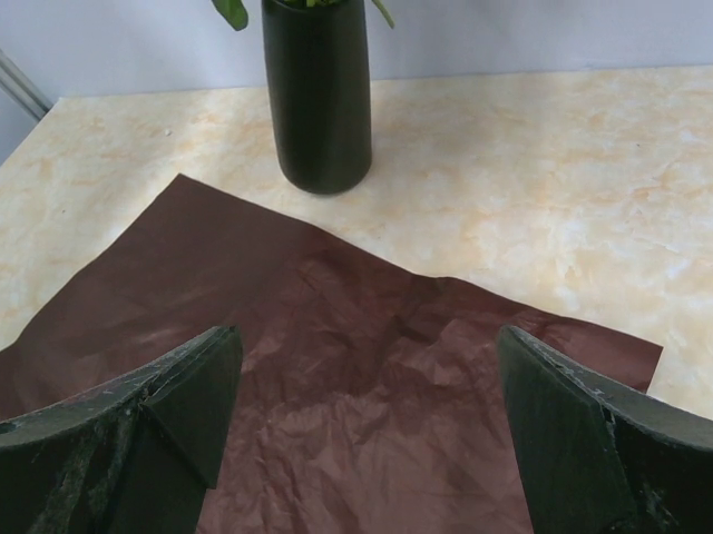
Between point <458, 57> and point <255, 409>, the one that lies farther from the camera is point <458, 57>.
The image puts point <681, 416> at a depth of 8.0 cm.
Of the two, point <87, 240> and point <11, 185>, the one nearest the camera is point <87, 240>.
